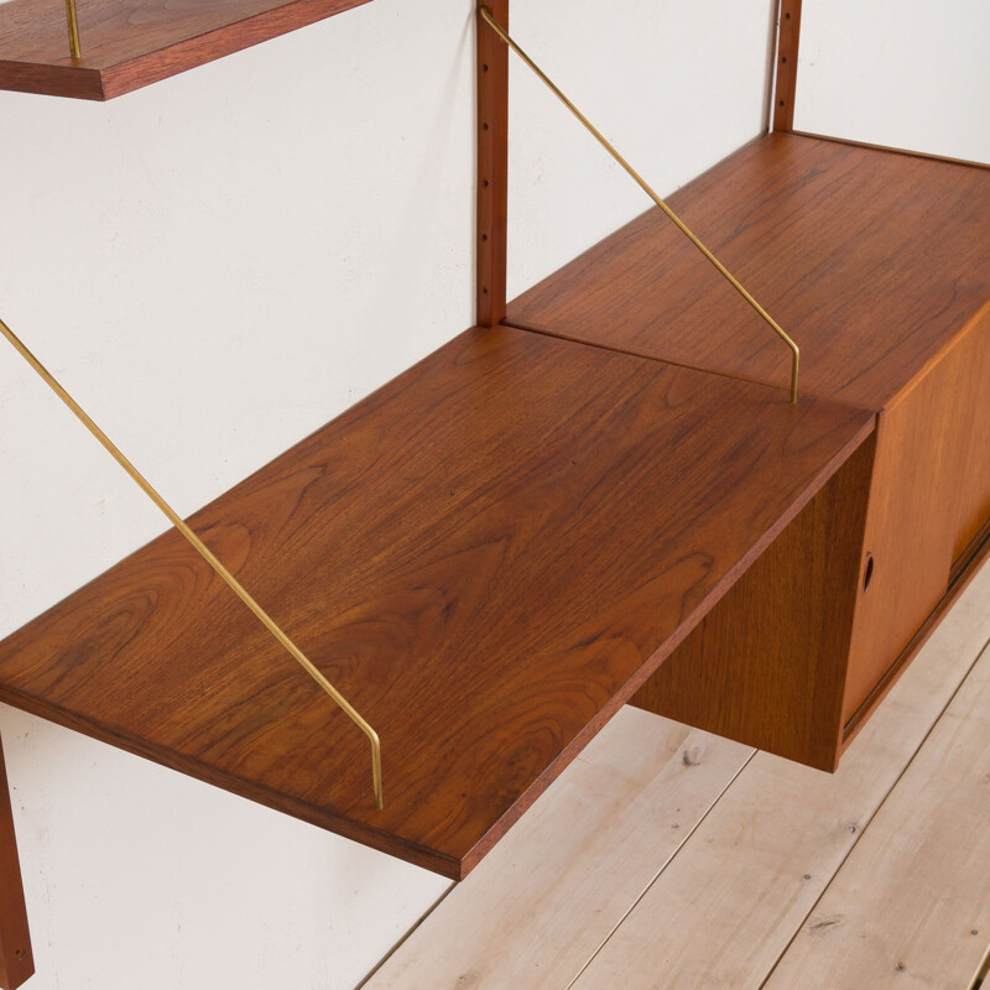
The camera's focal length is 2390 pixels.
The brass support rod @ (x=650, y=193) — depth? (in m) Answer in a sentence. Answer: Seen from the camera, the brass support rod @ (x=650, y=193) lies at a depth of 2.06 m.
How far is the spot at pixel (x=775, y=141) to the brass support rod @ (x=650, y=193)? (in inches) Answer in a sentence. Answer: In the real scene, the spot at pixel (x=775, y=141) and the brass support rod @ (x=650, y=193) are separated by 25 in, point to point.
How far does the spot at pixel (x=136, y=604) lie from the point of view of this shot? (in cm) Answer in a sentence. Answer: Along the camera's viewing axis, the spot at pixel (x=136, y=604) is 181 cm out.
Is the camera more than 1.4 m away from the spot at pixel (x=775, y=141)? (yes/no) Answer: yes
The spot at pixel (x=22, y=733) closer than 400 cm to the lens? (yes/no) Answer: yes
